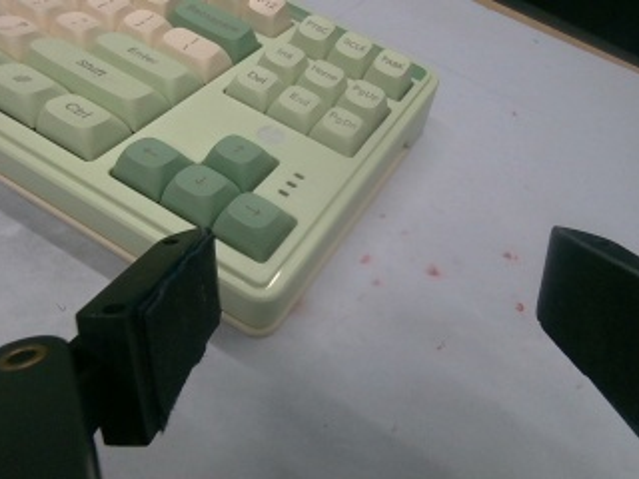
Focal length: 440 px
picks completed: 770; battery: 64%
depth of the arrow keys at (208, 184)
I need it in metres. It's roughly 0.133 metres from the lens.
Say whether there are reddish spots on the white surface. Yes, there are several.
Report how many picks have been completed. 770 picks
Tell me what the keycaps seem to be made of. They seem to be made of plastic.
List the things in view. Keyboard, black gripper fingers, white surface with reddish spots
